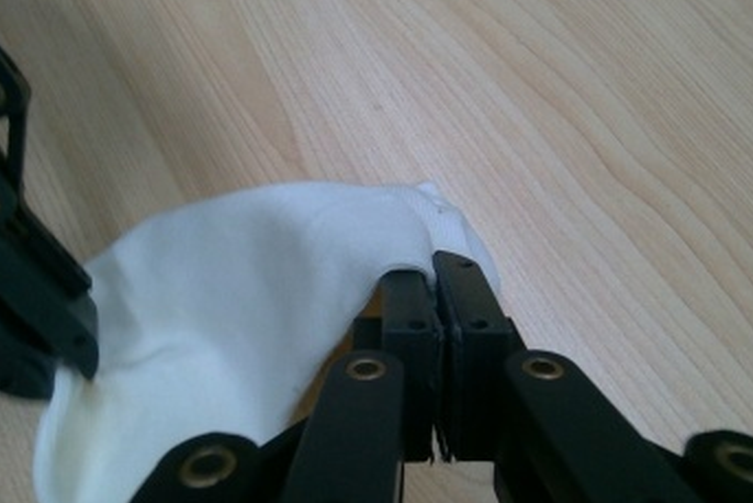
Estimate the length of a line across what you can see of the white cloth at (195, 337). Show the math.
Real size ≈ 13.1 cm
Edge pixels: (36, 444), (425, 185)
Size in the image = sqrt((425 - 36)^2 + (444 - 185)^2) = 467 px
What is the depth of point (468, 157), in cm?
17.8
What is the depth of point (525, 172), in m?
0.180
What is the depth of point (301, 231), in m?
0.112
